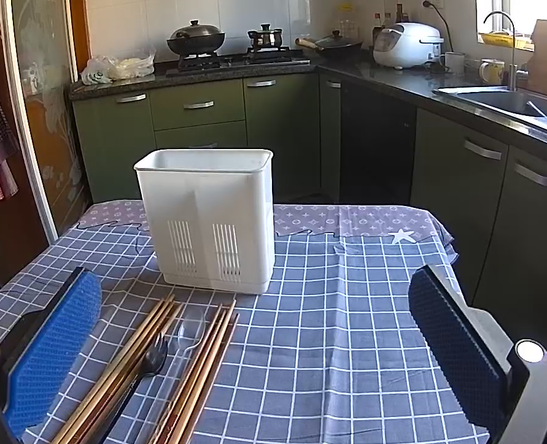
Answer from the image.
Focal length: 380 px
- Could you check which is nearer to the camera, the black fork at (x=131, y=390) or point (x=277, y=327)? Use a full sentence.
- Between the black fork at (x=131, y=390) and point (x=277, y=327), the one closer to the camera is the black fork at (x=131, y=390).
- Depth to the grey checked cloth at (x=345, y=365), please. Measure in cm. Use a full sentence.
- The estimated depth of the grey checked cloth at (x=345, y=365) from the camera is 34 cm.
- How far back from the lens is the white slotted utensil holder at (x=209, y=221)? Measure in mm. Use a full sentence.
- From the lens, the white slotted utensil holder at (x=209, y=221) is about 395 mm away.
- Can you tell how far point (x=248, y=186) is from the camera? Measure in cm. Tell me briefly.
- The camera is separated from point (x=248, y=186) by 36 cm.
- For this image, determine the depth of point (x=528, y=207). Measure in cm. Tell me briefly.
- The camera is separated from point (x=528, y=207) by 70 cm.
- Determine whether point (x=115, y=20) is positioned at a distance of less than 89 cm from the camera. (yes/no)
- no
